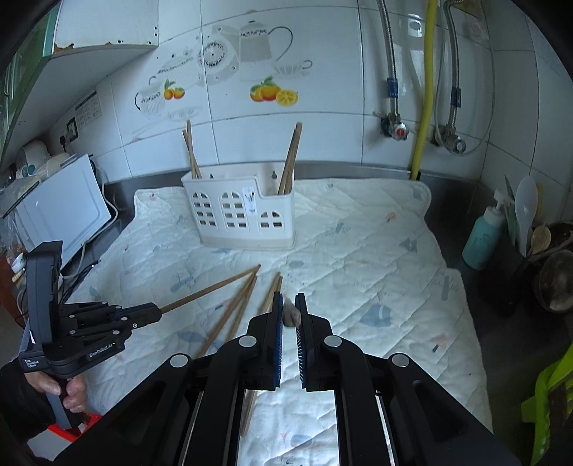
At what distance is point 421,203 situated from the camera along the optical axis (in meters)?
0.419

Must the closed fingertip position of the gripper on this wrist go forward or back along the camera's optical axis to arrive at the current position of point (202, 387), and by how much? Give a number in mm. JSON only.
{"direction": "back", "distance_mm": 65}

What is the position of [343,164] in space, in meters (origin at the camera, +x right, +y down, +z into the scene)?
(0.121, -0.166, 0.433)

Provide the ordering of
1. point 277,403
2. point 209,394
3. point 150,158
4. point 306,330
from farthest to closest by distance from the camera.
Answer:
1. point 150,158
2. point 277,403
3. point 306,330
4. point 209,394

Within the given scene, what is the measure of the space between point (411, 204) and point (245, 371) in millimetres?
485

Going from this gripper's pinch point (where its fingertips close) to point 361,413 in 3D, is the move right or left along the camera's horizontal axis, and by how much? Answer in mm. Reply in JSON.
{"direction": "right", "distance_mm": 19}

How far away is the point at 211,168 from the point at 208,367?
384 mm

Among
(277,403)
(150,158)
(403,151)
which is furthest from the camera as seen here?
(150,158)

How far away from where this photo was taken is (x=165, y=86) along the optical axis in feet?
1.217

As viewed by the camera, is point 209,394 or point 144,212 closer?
point 209,394

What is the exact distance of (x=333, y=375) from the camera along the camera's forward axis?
0.220ft

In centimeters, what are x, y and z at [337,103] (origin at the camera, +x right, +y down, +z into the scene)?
(10.2, -28.0, 36.6)

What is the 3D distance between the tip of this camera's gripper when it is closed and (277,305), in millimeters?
23

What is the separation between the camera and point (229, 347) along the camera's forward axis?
0.244ft

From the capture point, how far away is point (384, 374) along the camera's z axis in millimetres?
65

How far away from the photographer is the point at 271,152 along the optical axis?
0.460 meters

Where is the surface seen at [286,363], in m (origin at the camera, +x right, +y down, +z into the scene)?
(0.001, 0.141, 0.234)

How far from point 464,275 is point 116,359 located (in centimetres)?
61.0

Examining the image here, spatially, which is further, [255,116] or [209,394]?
[255,116]

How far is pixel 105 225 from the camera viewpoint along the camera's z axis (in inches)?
21.71

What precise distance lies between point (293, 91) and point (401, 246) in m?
0.373

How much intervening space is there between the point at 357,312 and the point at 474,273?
278 mm

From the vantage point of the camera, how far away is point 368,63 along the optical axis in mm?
297

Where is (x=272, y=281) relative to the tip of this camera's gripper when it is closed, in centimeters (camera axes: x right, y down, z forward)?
(-2.2, 2.3, 20.9)

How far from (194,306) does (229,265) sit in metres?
0.099

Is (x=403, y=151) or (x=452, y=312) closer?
(x=452, y=312)

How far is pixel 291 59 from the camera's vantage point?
321 mm
